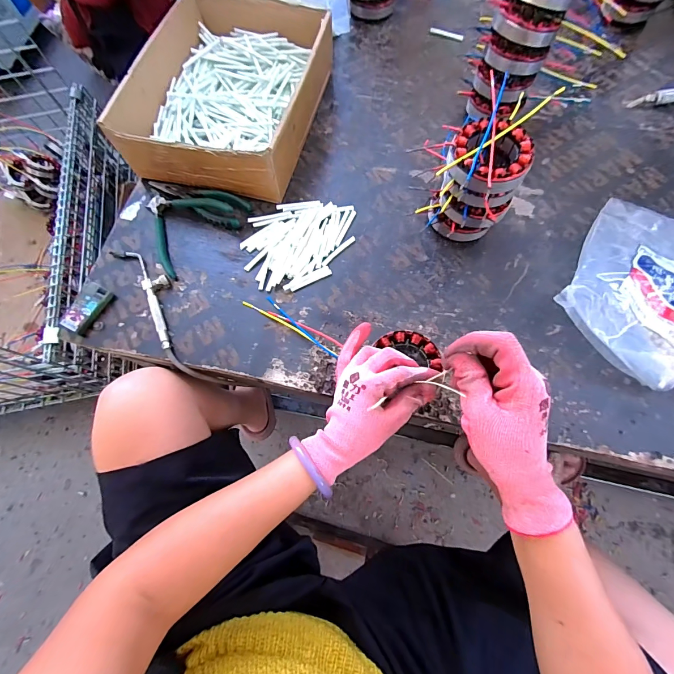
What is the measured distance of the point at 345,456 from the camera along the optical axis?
1.064ft

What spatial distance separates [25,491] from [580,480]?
146.5 cm

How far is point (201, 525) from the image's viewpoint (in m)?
0.290

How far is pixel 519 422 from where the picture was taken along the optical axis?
24.3cm

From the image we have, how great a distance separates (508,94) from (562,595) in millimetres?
618

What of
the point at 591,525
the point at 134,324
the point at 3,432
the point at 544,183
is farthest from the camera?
the point at 3,432

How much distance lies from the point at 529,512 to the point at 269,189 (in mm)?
468

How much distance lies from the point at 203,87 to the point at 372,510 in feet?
3.105

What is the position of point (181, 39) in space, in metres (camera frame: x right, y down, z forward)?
(-0.244, -0.467, 0.535)

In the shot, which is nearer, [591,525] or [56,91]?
[591,525]

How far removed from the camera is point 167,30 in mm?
510

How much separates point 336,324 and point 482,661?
40.3cm

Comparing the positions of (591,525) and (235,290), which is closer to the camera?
(235,290)

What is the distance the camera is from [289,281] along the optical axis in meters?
0.456

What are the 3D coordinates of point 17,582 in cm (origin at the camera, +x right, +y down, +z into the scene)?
(-80.7, 61.9, 85.8)

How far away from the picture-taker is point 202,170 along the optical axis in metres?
0.470

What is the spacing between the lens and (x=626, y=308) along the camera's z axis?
0.391m

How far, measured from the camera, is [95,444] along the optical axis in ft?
1.160

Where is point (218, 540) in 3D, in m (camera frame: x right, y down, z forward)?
(-0.103, 0.177, 0.296)

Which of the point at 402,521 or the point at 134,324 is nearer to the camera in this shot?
the point at 134,324

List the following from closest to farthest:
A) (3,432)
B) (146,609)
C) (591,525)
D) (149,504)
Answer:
(146,609) < (149,504) < (591,525) < (3,432)

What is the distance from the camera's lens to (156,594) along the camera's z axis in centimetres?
26.2

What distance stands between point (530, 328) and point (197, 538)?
0.425 meters
